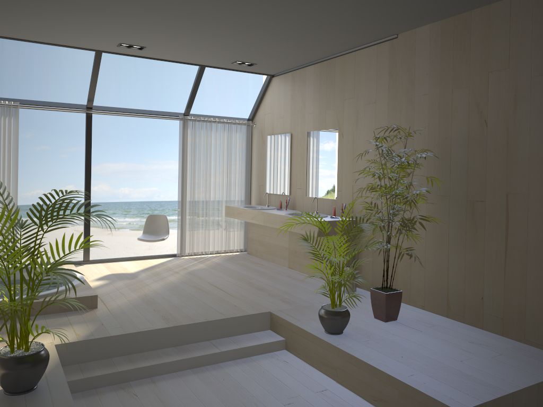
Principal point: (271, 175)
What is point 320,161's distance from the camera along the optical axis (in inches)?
236

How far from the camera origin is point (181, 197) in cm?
691

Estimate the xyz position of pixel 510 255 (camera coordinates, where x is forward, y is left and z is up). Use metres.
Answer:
(3.77, -1.92, -0.64)

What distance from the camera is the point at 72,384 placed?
3.25 metres

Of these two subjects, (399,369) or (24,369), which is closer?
(24,369)

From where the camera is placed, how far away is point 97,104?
1610cm

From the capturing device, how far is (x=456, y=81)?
13.9ft

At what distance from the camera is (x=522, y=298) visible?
3685mm

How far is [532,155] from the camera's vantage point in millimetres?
3629

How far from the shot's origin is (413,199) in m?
3.91

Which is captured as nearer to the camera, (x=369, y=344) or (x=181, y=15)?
(x=369, y=344)

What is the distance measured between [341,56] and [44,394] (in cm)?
454

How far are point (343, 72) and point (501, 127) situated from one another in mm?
2216

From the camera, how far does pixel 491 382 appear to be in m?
2.96

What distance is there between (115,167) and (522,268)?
48.3 feet

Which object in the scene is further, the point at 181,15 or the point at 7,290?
the point at 181,15

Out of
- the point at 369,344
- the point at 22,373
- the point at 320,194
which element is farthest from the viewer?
the point at 320,194

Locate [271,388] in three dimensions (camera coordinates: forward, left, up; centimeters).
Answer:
(340, 0, -154)

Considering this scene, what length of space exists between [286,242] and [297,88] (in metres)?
2.12

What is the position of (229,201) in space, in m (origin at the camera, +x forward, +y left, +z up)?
(7.32, 0.65, -0.41)

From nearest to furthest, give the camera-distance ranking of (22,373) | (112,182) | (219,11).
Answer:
(22,373) < (219,11) < (112,182)

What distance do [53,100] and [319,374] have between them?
47.9 ft

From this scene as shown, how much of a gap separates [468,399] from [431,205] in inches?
80.5
